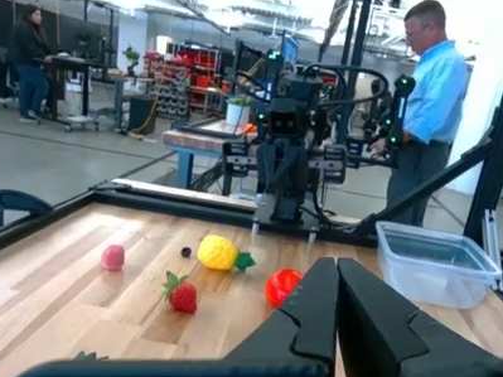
> To put the strawberry at (180, 291) on the opposite side of the red tomato at (284, 275) in the camera's view, should it be moved right or left? Format: JSON
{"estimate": "right"}
> If a detector's box for the strawberry at (180, 291) landed squarely on the red tomato at (284, 275), is the box displaced to the left or right of where it belongs? Format: JSON
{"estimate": "right"}
